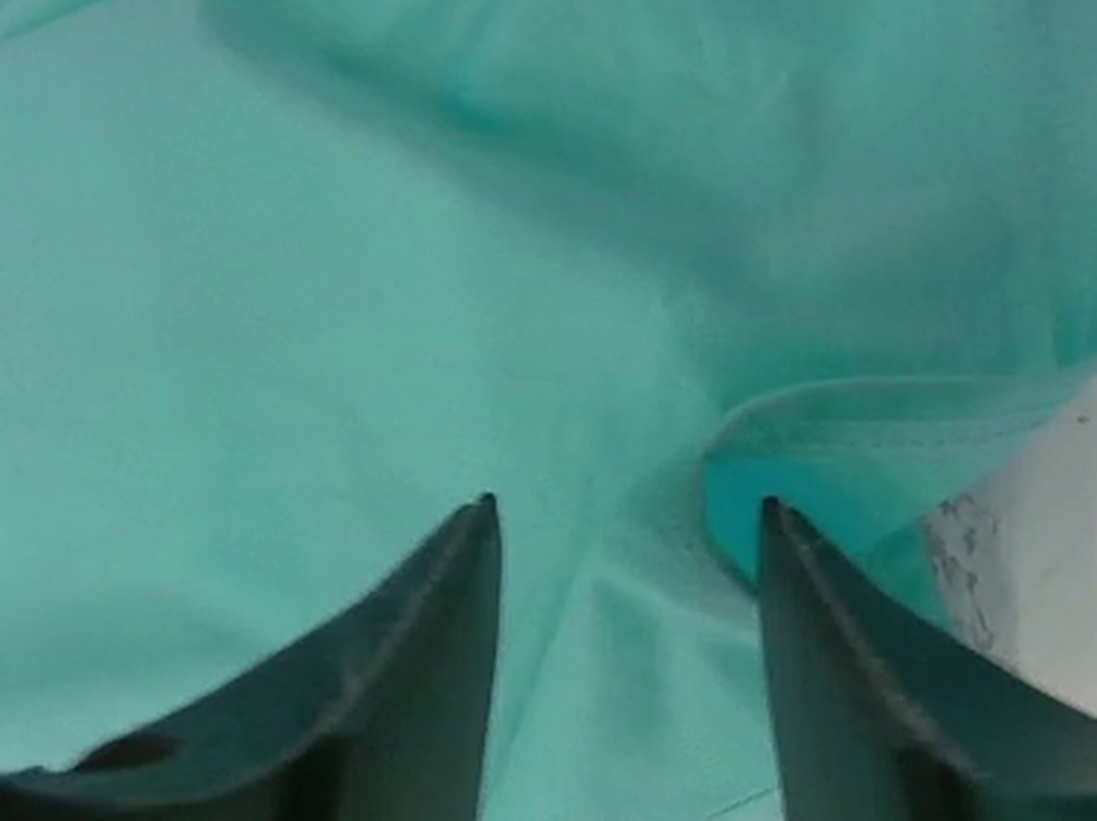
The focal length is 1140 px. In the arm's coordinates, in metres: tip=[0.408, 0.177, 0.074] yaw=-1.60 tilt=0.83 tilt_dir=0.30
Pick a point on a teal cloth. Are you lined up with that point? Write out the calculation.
Teal cloth: at (372, 97)
Where the gripper would land if lowered vertically: (717, 473)
Gap right in the image ≈ -0.061 m
Gap up in the image ≈ 0.065 m
Image right, in the arm's axes = (cos(yaw), sin(yaw)) = (cos(-1.60), sin(-1.60)) = (-0.029, -1.000)
Image up, in the arm's axes = (-sin(yaw), cos(yaw)) = (1.000, -0.029)
Move = gap right · image right + gap up · image up = -0.061 · (-0.029, -1.000) + 0.065 · (1.000, -0.029) = (0.067, 0.059) m
Goal = tip + move = (0.408, 0.177) + (0.067, 0.059) = (0.475, 0.236) m
Distance to move = √(0.067² + 0.059²) = 0.089 m
Lined up (within 0.02 m)? 0.089 ≥ 0.02, so no
